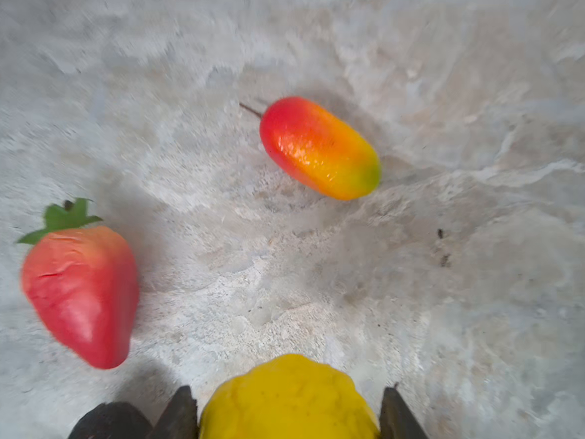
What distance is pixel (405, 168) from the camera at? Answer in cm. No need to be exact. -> About 24 centimetres
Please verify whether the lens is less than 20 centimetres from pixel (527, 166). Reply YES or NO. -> NO
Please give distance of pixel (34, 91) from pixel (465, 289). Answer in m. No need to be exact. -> About 0.33 metres
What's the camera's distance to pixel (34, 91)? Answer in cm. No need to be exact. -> About 24 centimetres
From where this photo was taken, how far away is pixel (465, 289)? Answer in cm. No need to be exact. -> About 23 centimetres
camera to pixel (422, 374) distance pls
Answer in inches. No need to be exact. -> About 9 inches
